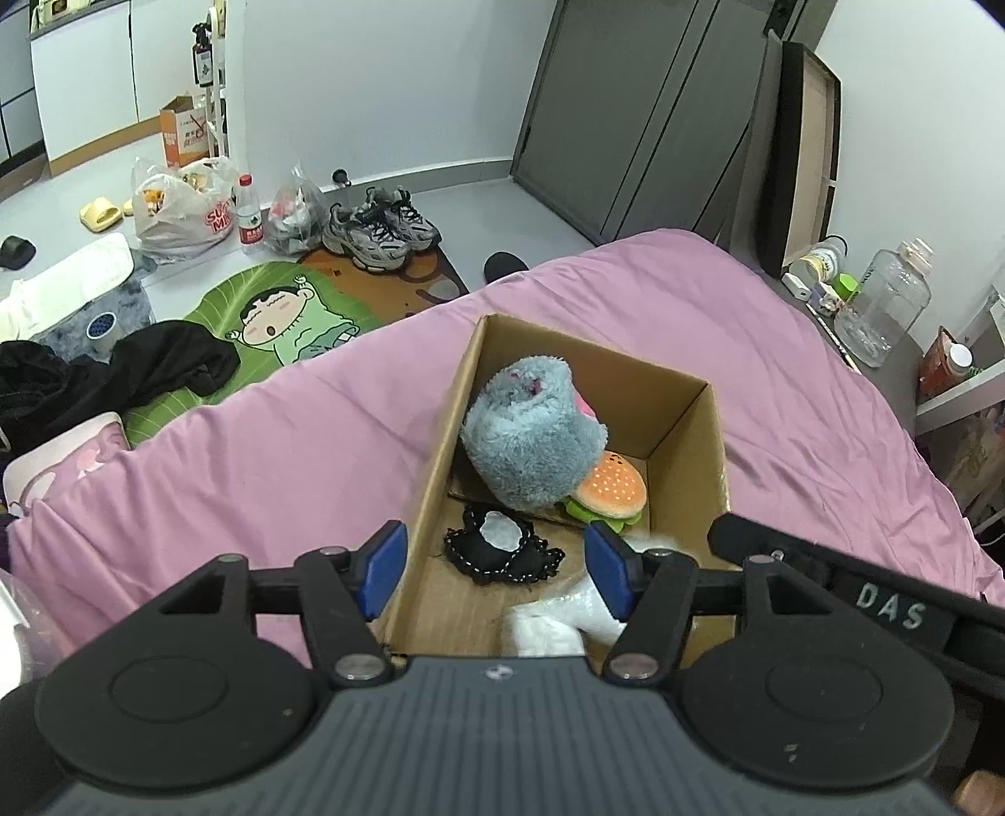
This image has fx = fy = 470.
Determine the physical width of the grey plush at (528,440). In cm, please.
About 6.2 cm
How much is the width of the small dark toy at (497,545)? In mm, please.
About 56 mm
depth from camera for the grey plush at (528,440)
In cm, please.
About 23.0 cm
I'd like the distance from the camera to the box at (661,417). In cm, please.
About 29.9 cm
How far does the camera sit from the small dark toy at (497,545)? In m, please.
About 0.260 m
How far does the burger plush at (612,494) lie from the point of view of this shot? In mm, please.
About 273 mm
